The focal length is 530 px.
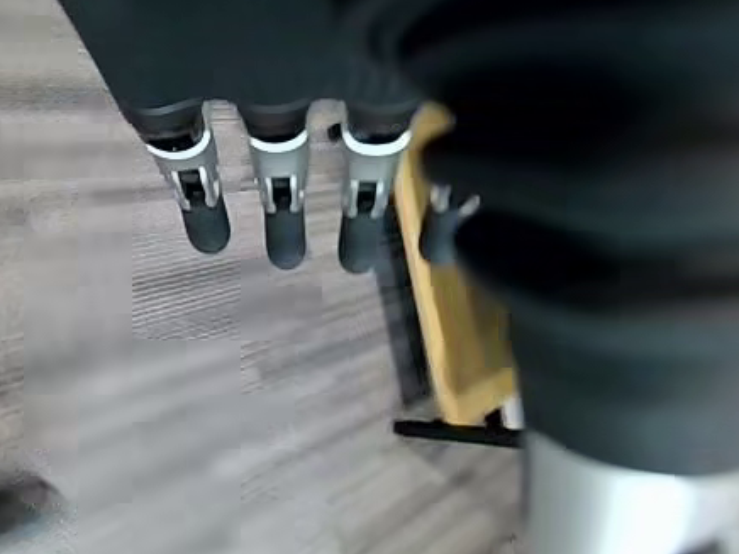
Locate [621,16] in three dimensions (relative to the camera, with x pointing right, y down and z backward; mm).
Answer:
(22, -22, -49)

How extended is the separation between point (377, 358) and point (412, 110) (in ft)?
2.698

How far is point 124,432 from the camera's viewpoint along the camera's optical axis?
615 millimetres

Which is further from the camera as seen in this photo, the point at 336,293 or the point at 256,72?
the point at 336,293

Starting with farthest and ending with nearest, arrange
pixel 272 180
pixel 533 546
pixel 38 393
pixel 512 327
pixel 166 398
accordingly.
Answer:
pixel 166 398
pixel 38 393
pixel 272 180
pixel 533 546
pixel 512 327

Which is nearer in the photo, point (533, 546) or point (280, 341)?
point (533, 546)

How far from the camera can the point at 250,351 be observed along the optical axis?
2.432 feet

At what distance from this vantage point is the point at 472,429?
32.45 inches

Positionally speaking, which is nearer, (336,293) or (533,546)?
(533,546)

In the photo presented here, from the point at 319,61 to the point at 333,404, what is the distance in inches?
30.85

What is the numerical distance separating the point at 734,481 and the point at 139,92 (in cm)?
11.6

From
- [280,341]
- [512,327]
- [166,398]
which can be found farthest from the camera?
[280,341]

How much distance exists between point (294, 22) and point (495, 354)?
902mm

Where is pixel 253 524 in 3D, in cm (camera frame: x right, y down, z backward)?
(-16.6, 35.2, -70.4)

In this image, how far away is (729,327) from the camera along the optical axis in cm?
5.6

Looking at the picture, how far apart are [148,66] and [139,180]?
650mm

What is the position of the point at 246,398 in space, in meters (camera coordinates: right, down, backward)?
(-0.176, 0.175, -0.728)

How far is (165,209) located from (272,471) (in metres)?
0.394

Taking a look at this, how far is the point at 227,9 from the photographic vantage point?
0.072 metres

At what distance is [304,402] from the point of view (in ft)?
2.591

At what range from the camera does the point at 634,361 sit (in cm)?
6.3

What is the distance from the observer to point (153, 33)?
0.250 feet

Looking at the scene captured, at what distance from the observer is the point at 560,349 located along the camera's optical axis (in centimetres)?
6.9
